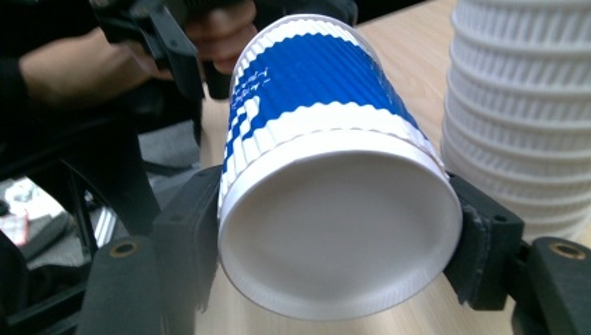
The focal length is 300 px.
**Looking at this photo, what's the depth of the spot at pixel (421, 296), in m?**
0.180 m

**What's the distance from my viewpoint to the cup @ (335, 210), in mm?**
68 mm

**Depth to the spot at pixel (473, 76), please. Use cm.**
12.2 cm

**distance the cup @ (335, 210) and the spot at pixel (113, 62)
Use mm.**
348 mm

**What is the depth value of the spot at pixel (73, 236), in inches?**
52.0 in

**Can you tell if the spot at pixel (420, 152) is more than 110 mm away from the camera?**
No

